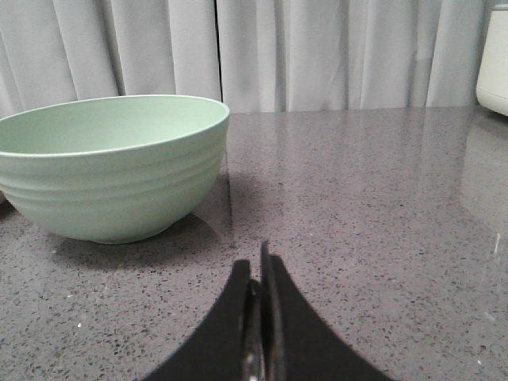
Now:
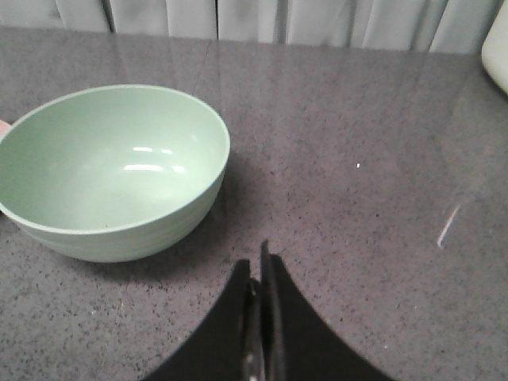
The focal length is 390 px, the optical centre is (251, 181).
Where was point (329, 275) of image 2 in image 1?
[354, 251]
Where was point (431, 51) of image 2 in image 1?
[428, 106]
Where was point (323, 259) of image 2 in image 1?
[345, 240]
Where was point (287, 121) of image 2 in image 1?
[293, 151]
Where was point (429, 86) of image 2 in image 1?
[432, 124]
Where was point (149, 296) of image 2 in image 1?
[139, 279]
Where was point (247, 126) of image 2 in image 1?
[252, 157]
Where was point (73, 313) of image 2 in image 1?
[45, 298]
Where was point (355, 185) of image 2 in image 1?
[371, 186]
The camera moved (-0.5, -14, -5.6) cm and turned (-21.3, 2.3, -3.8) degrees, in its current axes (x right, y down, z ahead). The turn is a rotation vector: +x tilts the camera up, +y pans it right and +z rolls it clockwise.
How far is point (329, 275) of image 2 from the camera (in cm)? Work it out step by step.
In image 1: (354, 251)
Lens distortion: small
Without the rotation = (354, 251) rotated by (21.3, -2.3, 3.8) degrees = (337, 111)
Parallax in y = 111 - 275 = -164 px
Pixels from centre = 111 - 181 = -70 px
Depth = (focal length * move down - pixels from centre * move ahead) / parallax = (390 * (-14) - (-70) * (-5.6)) / (-164) = (-5460 - 392) / (-164) = -5852 / (-164) = 35.7 cm
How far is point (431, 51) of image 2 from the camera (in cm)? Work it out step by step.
In image 1: (428, 106)
Lens distortion: small
Without the rotation = (428, 106) rotated by (21.3, -2.3, 3.8) degrees = (445, -47)
Parallax in y = -47 - 51 = -98 px
Pixels from centre = -47 - 181 = -228 px
Depth = (focal length * move down - pixels from centre * move ahead) / parallax = (390 * (-14) - (-228) * (-5.6)) / (-98) = (-5460 - 1276.8) / (-98) = -6736.8 / (-98) = 68.7 cm
